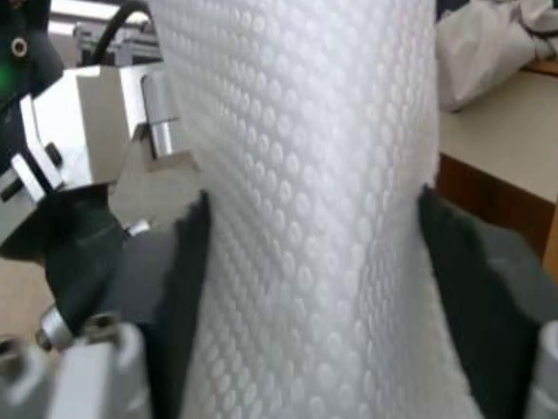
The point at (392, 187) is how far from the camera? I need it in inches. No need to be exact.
5 in

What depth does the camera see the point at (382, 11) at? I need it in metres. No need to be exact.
0.13 m

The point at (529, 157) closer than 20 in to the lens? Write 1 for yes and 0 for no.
0

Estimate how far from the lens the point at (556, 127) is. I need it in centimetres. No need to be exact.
73 cm

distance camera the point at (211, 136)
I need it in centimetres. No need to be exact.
14 cm

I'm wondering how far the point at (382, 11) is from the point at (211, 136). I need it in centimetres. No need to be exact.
6 cm

